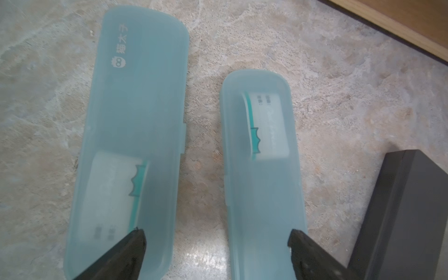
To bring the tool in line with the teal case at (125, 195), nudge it left.
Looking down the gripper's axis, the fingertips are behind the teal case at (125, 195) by 3 centimeters.
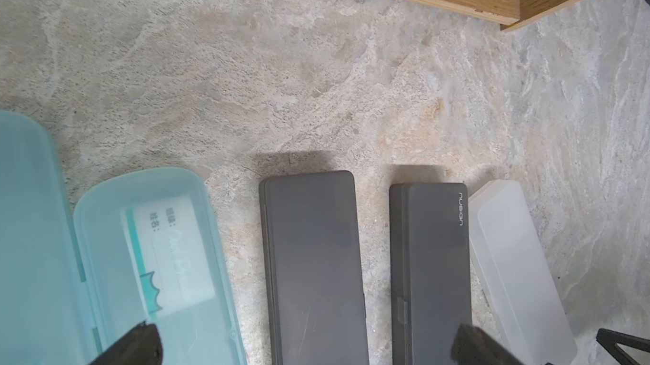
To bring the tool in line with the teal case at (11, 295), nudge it left.
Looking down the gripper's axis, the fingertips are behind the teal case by 5 centimeters.
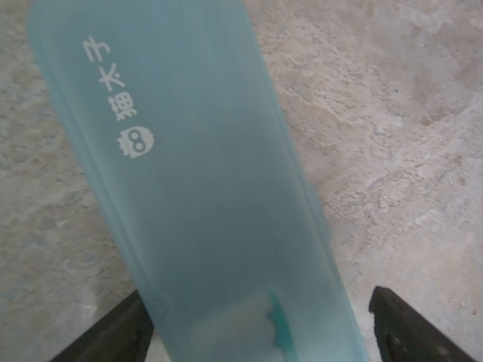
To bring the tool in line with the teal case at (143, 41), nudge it left.
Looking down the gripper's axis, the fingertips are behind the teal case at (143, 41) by 5 centimeters.
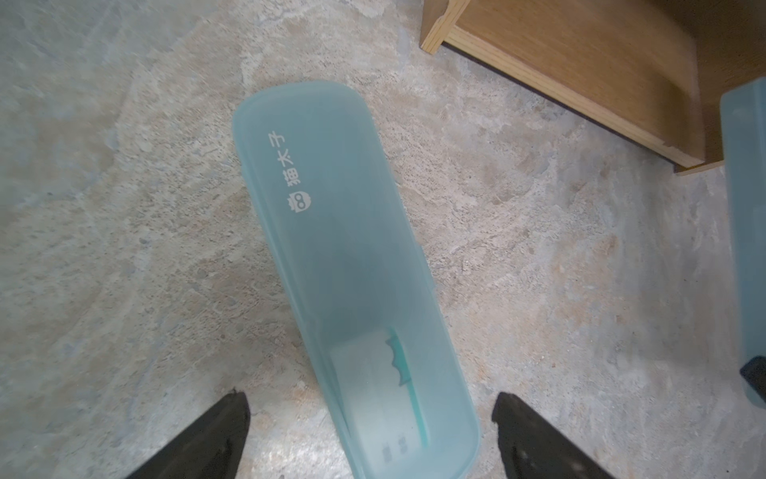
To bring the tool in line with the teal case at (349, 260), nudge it left.
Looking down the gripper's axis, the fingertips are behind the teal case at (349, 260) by 6 centimeters.
